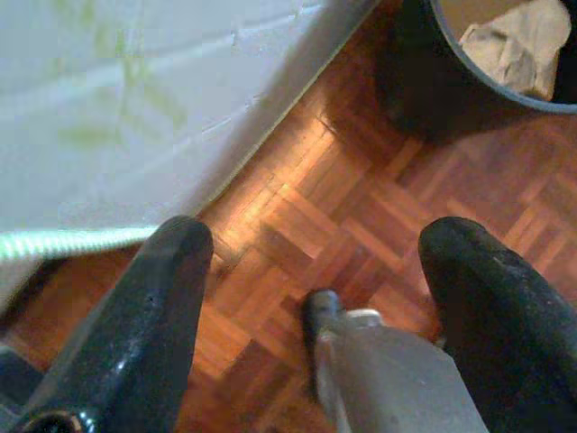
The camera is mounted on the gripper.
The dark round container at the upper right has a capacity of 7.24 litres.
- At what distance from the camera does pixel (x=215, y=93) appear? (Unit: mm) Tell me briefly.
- Around 289 millimeters.
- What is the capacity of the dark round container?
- Its capacity is 7.24 litres.
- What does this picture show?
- It shows a close view of a wooden parquet floor between two dark gripper fingers, with a pale quilted-looking object on one side and a dark round container on the other.
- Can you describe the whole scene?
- Two black gripper fingers reach over a reddish-brown parquet floor, with a grey and black object between them near the bottom. A pale object with faint greenish marks and a light green edge fills the upper left. At the upper right is a dark round container with something crumpled and beige inside.
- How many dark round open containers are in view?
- Just one.
